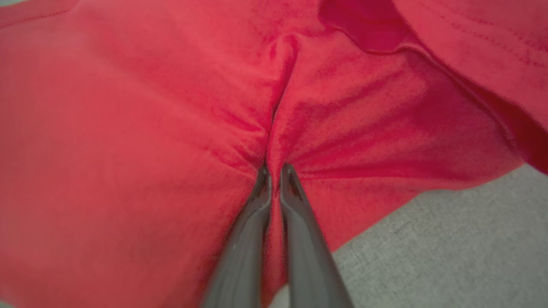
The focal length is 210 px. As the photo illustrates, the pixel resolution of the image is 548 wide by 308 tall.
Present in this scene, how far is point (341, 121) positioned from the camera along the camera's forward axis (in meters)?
0.104

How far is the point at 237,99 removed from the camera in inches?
3.97

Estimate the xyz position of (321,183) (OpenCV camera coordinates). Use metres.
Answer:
(0.021, 0.016, 0.095)

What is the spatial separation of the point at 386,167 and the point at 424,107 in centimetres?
4.5

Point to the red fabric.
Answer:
[171,128]

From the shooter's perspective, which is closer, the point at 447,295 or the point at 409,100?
the point at 447,295

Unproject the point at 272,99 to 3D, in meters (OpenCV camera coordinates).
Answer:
(-0.001, -0.024, 0.102)

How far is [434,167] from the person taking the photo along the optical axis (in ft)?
0.338

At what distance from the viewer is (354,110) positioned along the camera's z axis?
0.107 meters

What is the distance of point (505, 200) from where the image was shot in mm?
108

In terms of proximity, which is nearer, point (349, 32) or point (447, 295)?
point (447, 295)

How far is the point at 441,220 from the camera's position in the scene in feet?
0.320

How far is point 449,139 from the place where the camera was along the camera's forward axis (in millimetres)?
108

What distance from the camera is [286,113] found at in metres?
0.097

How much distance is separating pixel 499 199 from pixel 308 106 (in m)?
0.117

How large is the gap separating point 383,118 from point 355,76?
1.07 inches

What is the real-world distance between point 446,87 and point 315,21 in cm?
8.3
